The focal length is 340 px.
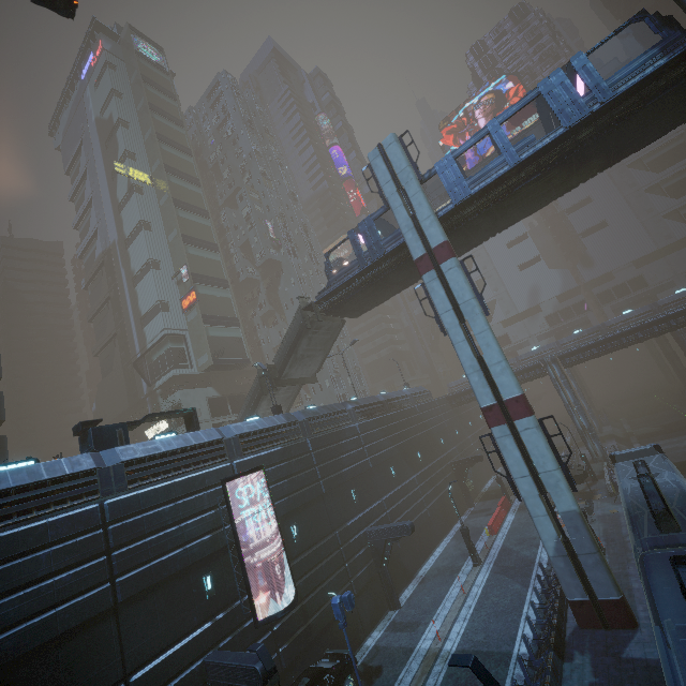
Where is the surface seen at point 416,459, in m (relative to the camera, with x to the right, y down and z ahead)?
(7.14, 11.32, 33.38)

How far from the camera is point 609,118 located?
52.5 feet

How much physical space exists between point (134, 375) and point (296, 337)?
2942 cm

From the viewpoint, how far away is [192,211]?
4856cm

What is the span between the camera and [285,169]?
2793 inches

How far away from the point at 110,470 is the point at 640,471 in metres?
25.1

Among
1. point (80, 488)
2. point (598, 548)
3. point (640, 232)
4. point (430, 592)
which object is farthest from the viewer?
point (640, 232)

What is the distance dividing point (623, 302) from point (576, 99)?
66.2 m

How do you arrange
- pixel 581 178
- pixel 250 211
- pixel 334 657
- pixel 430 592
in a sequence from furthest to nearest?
pixel 250 211 → pixel 430 592 → pixel 581 178 → pixel 334 657

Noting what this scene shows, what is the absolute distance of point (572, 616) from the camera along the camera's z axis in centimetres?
1603

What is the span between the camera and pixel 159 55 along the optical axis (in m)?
58.5

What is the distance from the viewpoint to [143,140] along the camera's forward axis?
168ft

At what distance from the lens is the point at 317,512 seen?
21422mm

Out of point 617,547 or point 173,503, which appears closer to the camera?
point 173,503

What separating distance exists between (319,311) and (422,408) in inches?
728

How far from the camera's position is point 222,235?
211ft

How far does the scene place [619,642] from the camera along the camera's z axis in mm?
13781

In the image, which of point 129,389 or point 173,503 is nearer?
point 173,503

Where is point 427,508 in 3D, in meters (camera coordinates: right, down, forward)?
(7.54, 14.84, 30.73)

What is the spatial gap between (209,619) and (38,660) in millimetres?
5915

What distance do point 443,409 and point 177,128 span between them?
58731 millimetres

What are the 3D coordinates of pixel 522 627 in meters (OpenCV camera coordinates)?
(8.64, 13.70, 16.52)

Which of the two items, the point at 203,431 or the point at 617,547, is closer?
the point at 203,431
